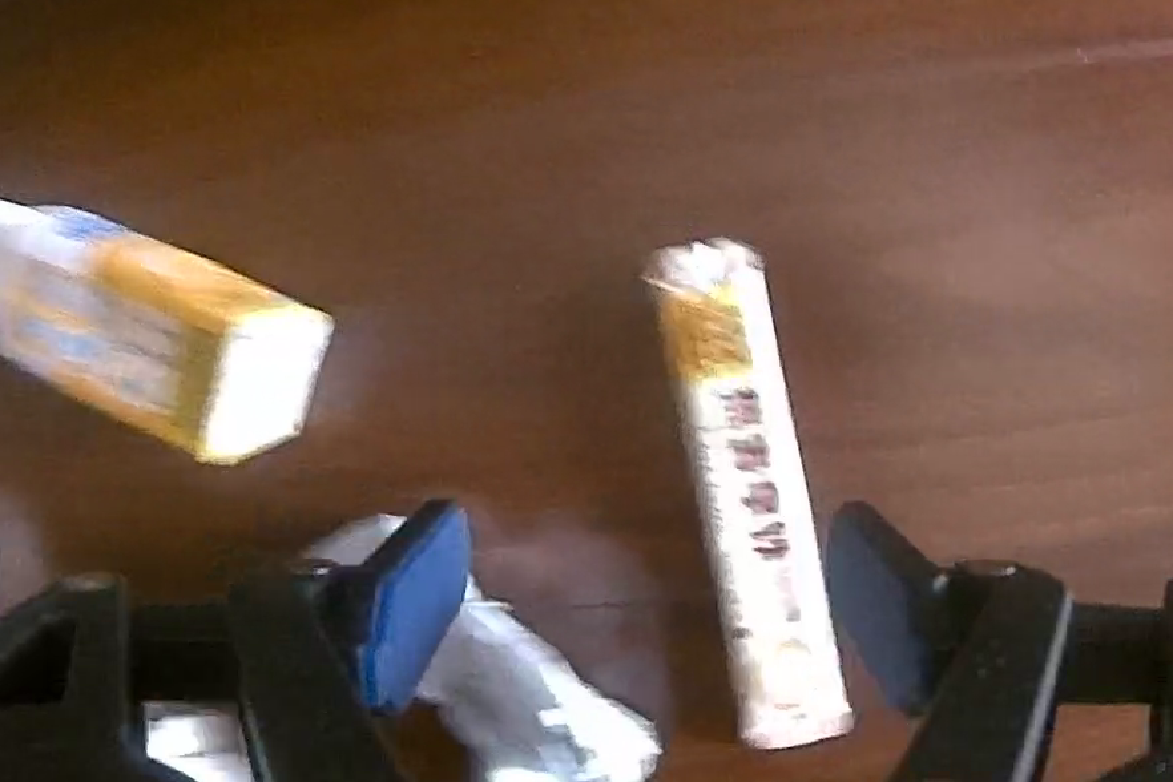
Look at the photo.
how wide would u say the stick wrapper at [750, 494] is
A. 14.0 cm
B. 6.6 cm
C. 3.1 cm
C. 3.1 cm

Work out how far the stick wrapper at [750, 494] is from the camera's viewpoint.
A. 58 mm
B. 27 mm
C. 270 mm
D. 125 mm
C. 270 mm

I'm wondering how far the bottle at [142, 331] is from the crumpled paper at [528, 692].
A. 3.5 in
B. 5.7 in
B. 5.7 in

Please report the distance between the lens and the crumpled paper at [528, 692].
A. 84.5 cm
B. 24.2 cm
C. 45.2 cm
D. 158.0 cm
B. 24.2 cm

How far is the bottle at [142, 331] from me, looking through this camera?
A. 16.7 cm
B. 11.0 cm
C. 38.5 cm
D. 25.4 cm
D. 25.4 cm

